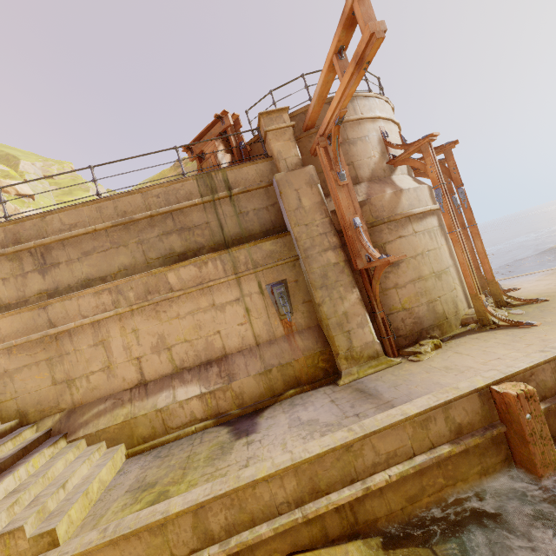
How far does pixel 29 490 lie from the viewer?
4383 millimetres

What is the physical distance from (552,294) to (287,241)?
7.54 metres

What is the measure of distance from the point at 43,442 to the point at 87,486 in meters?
1.98

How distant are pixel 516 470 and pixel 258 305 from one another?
5578 millimetres

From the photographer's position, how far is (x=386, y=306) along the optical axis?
7.11 metres

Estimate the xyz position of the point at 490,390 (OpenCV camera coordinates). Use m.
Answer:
(3.43, 1.81, 4.48)

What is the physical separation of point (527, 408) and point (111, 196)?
30.2ft

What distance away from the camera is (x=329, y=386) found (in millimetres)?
6359

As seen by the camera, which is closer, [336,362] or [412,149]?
[336,362]

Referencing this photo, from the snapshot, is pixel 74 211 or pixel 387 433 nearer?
pixel 387 433

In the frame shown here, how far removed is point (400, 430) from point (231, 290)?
4.52m

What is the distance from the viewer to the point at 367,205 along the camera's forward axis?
7.18 meters

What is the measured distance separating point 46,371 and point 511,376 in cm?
927

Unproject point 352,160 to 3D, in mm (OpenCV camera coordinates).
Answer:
(2043, -3237, 7645)

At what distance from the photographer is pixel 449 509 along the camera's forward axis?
4.34 metres

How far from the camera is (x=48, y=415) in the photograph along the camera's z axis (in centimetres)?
623

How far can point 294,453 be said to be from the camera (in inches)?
166

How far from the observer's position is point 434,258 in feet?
24.6

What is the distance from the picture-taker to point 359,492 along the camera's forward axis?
4.05 m

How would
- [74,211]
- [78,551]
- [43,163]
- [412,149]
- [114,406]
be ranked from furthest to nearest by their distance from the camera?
[43,163] > [412,149] > [74,211] > [114,406] > [78,551]

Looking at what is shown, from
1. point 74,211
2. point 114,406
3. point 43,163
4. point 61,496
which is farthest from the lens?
point 43,163

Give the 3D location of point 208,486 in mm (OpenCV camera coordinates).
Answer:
(-1010, 3056, 4066)
